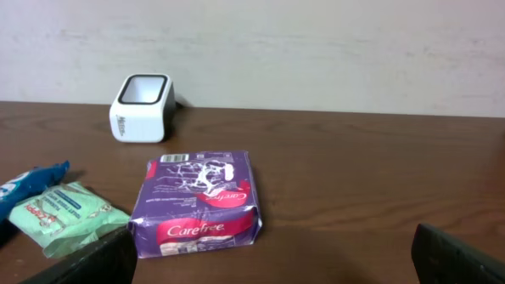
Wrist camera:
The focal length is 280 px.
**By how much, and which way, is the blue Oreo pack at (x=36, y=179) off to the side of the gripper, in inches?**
11.1 in left

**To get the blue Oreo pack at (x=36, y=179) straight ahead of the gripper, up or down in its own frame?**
down

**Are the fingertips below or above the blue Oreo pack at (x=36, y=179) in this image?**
below

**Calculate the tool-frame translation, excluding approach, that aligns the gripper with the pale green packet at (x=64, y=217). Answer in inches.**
8.3 in left / 4.2 in down

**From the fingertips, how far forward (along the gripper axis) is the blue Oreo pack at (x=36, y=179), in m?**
0.212 m

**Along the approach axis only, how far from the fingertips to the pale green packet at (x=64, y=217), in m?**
0.155 m

